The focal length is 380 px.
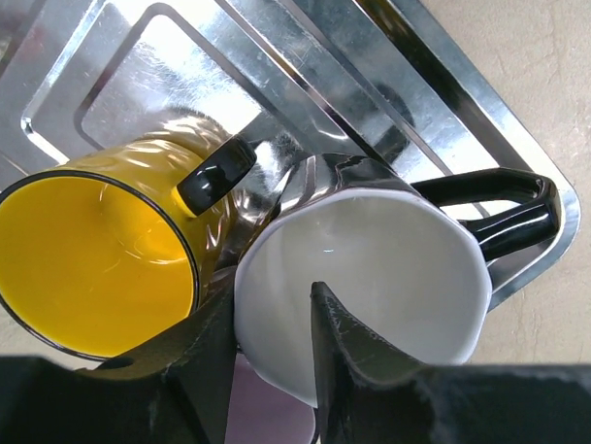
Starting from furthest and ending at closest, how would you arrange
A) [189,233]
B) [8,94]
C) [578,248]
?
[578,248] → [8,94] → [189,233]

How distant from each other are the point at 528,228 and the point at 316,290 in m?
0.072

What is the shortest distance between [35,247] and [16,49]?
11.4 cm

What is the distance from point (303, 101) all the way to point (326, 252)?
0.088m

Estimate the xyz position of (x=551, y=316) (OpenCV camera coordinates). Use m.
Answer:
(0.175, 0.064, 0.253)

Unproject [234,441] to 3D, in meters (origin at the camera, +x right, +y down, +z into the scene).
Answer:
(-0.033, 0.119, 0.201)

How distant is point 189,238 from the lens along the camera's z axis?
0.147m

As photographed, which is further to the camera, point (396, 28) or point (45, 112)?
point (45, 112)

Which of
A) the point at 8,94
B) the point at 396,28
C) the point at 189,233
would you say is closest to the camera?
the point at 189,233

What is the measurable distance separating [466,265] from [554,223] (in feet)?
0.110

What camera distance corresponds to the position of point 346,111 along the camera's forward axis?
0.208 meters

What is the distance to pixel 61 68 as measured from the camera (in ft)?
0.673

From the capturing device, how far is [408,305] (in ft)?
0.457

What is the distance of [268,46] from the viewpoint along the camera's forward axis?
0.648 ft

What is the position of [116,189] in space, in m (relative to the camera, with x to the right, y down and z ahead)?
(-0.103, -0.019, 0.218)

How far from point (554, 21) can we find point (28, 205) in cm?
26.0

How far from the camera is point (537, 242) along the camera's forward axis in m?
0.122

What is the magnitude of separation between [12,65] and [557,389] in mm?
267

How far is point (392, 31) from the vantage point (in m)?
0.191

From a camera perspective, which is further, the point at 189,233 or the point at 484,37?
the point at 484,37

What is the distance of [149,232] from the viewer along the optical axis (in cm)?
23.1

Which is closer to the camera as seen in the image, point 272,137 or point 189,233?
point 189,233

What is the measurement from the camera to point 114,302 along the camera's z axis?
196 millimetres
